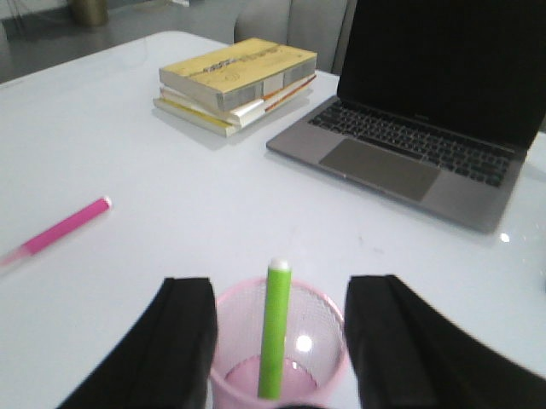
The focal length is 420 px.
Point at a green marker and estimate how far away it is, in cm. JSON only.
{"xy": [279, 274], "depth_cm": 22.9}
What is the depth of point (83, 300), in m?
0.38
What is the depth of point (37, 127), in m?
0.60
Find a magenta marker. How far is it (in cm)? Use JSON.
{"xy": [99, 206], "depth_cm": 45.4}
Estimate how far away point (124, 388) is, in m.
0.07
